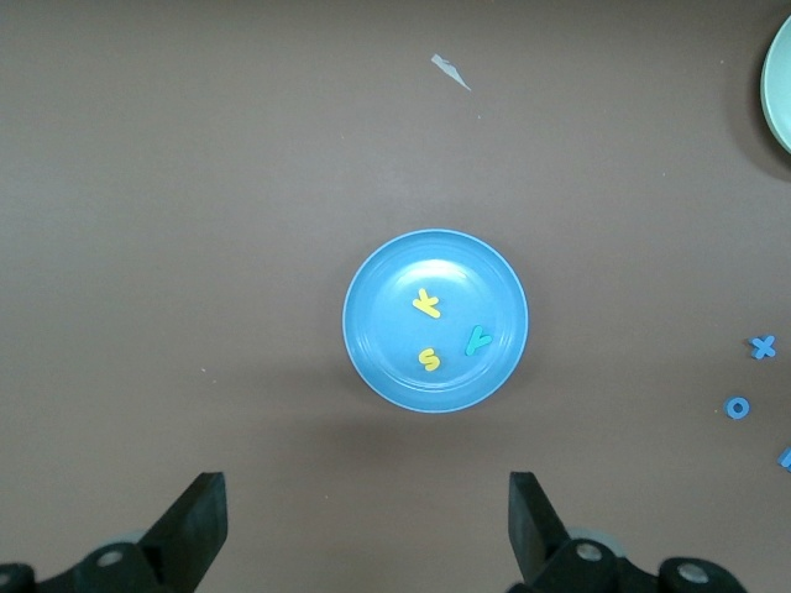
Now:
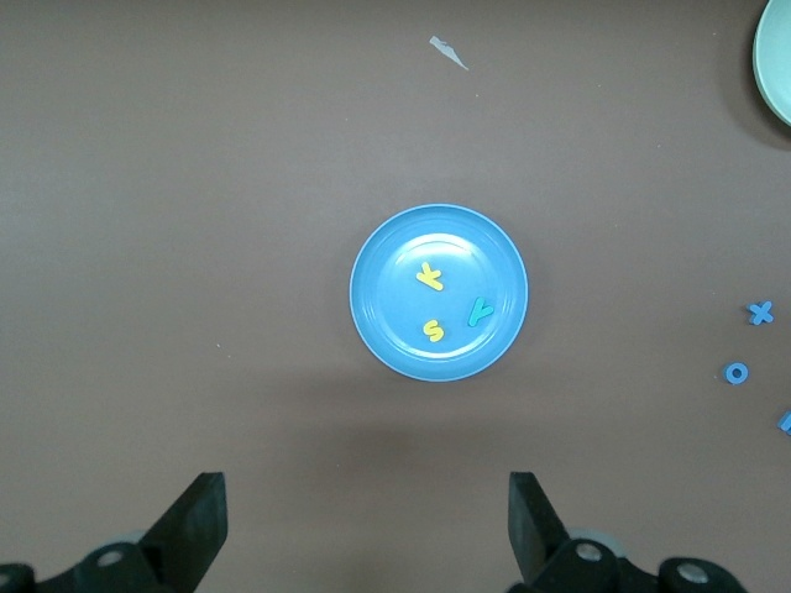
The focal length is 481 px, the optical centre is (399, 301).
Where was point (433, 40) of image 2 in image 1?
[435, 58]
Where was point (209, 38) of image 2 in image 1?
[200, 49]
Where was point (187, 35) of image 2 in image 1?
[177, 44]
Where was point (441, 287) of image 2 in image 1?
[438, 314]
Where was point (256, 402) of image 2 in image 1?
[242, 429]
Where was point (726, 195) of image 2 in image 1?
[730, 226]
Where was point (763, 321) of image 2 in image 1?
[765, 356]
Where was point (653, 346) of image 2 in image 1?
[653, 379]
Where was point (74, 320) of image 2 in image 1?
[50, 340]
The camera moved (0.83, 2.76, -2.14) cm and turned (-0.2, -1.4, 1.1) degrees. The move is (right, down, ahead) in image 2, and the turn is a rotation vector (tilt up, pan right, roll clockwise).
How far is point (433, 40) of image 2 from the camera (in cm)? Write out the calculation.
Match in image 1: (435, 58)
Lens distortion: small
Without the rotation = (435, 58) rotated by (0.2, 1.4, -1.1) degrees = (442, 55)
Disparity in y = 55 - 40 = 15 px
Pixels from centre = 55 - 301 = -246 px
Depth = (focal length * move down - pixels from centre * move ahead) / disparity = (481 * 2.76 - (-246) * (-2.14)) / 15 = (1327.56 - 526.44) / 15 = 801.12 / 15 = 53.4 cm
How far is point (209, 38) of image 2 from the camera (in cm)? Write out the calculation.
Match in image 1: (200, 49)
Lens distortion: small
Without the rotation = (200, 49) rotated by (0.2, 1.4, -1.1) degrees = (209, 53)
Disparity in y = 53 - 38 = 15 px
Pixels from centre = 53 - 301 = -248 px
Depth = (focal length * move down - pixels from centre * move ahead) / disparity = (481 * 2.76 - (-248) * (-2.14)) / 15 = (1327.56 - 530.72) / 15 = 796.84 / 15 = 53.1 cm
